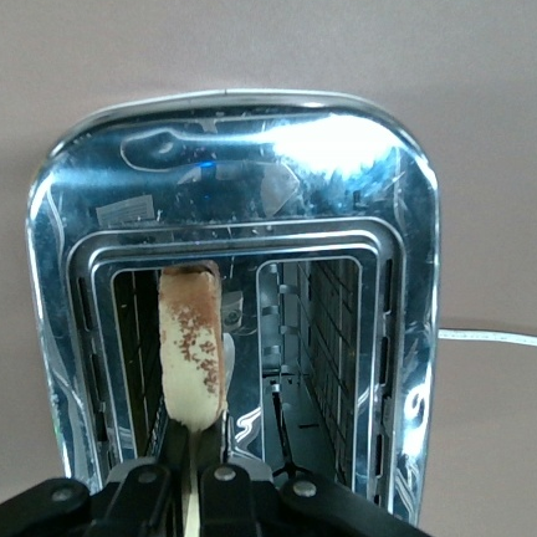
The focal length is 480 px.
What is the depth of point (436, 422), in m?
0.405
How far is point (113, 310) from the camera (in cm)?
17.4
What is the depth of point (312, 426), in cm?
29.5
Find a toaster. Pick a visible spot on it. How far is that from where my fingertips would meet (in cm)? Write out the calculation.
Where the fingertips would meet: at (197, 436), depth ≈ 16.4 cm
Toaster: at (296, 190), depth ≈ 16.0 cm
Ahead = object depth − fingertip depth = 16.0 − 16.4 = -0.4 cm
Right of the fingertips ≈ 3.3 cm
Down from the fingertips ≈ -8.3 cm
Distance = √(ahead² + right² + down²) = √((-0.4)² + 3.3² + (-8.3)²) = 8.9 cm
